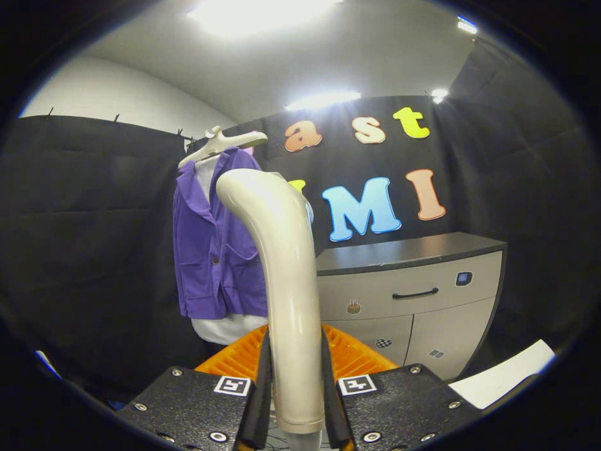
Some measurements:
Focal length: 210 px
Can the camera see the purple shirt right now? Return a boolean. True
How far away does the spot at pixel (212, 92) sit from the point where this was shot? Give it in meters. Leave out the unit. 2.160
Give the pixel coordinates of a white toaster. Not found
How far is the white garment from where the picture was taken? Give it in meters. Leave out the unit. 0.557
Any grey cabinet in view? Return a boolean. True
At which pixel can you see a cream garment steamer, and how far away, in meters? (289, 276), 0.121 m
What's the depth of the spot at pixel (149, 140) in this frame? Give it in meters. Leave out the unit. 1.097
